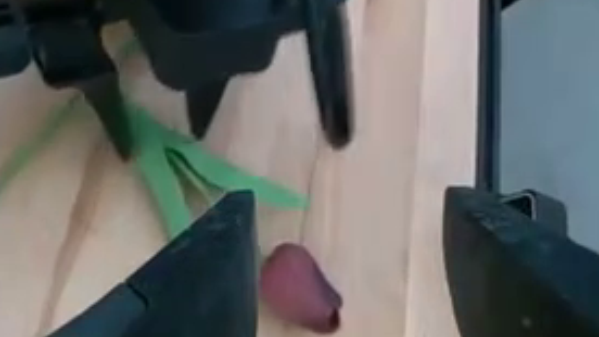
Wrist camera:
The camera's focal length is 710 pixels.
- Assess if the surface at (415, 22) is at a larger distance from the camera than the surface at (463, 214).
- yes
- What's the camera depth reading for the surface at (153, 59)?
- around 10.1 in
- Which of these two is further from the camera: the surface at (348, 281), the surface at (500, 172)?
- the surface at (500, 172)
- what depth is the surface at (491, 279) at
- around 3.5 in
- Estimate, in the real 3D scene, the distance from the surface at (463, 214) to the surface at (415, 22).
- around 15.5 in
